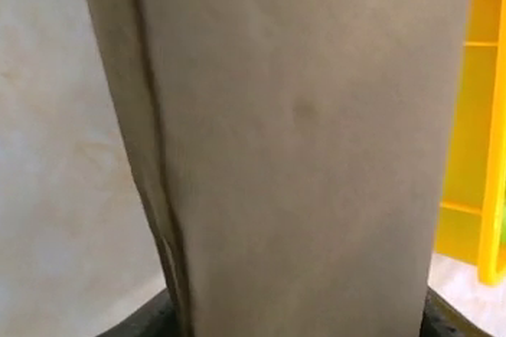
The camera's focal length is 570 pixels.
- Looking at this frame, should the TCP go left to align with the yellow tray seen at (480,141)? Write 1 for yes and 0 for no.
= 0
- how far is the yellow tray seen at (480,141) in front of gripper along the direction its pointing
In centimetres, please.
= 22.3
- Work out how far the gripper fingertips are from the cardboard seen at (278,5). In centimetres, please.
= 9.8
